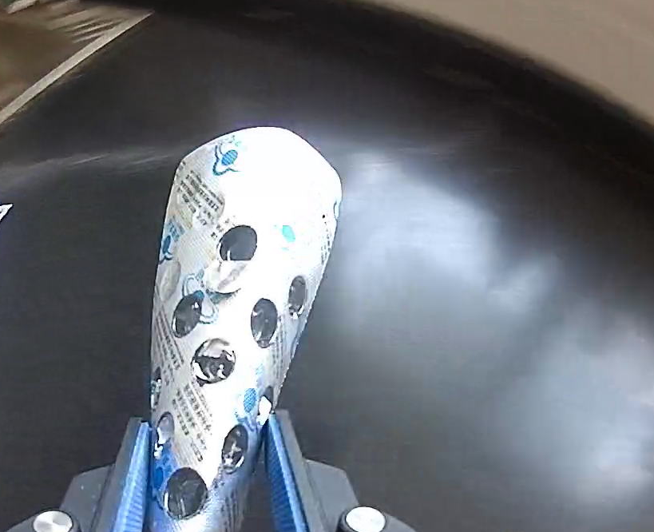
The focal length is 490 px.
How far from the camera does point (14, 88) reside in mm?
470

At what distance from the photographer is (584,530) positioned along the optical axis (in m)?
0.205

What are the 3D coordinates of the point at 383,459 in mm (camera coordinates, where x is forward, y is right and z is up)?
(234, 32, -95)

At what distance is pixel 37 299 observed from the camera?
11.66 inches

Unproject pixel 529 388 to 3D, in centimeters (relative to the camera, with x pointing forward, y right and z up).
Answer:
(25.0, 11.5, -6.3)

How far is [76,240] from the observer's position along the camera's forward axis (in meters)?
0.323

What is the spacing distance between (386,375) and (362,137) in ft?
0.596

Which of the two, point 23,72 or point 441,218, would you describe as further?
point 23,72

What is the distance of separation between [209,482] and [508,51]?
0.384m

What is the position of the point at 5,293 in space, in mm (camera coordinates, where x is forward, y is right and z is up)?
(301, -231, -17)

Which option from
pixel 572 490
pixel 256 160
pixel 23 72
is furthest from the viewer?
pixel 23 72

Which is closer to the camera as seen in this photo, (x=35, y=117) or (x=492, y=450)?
(x=492, y=450)

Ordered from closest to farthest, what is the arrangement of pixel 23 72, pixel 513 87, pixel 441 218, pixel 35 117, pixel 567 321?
pixel 567 321 → pixel 441 218 → pixel 513 87 → pixel 35 117 → pixel 23 72

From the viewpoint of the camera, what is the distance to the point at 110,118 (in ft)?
1.313

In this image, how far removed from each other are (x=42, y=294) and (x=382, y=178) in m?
0.249

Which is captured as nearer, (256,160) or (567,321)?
(256,160)

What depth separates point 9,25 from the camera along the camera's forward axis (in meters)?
0.595

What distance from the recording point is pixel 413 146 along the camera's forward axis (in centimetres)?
35.1

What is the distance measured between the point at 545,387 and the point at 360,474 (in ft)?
0.372

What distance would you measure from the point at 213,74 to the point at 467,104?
22.5 centimetres

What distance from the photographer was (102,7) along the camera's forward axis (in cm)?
53.8

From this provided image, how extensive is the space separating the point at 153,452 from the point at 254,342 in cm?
3.7

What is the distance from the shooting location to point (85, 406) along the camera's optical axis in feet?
0.830
